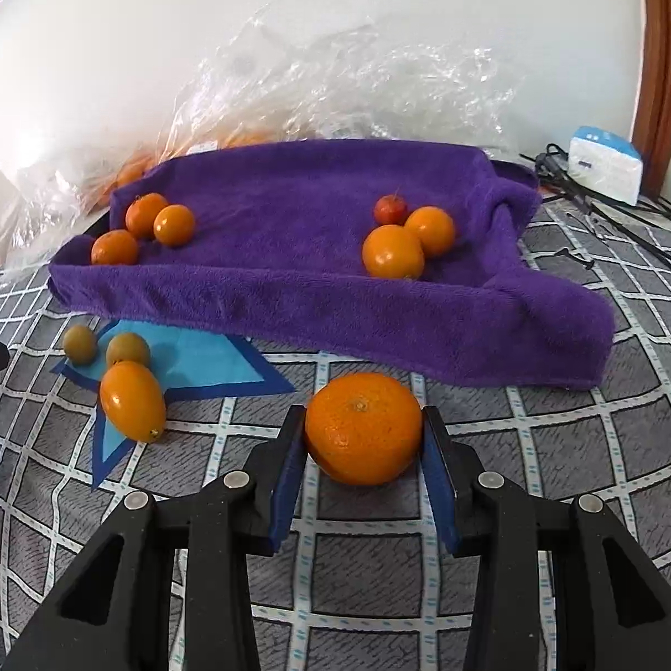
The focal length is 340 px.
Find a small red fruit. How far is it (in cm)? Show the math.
Position in the image: (390, 209)
Endpoints: (373, 211), (407, 208)
Span in pixels = sqrt((407 - 373)^2 + (211 - 208)^2) = 34 px
Actual span ≈ 2.3 cm
Depth = focal length * actual span / span in pixels = 340 * 2.3 / 34 = 23.0 cm
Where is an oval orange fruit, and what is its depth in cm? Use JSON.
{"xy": [133, 400], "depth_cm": 12.3}
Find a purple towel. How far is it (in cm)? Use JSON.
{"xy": [302, 295], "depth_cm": 14.4}
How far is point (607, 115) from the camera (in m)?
0.34
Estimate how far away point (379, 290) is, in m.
0.14
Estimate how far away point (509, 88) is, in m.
0.29
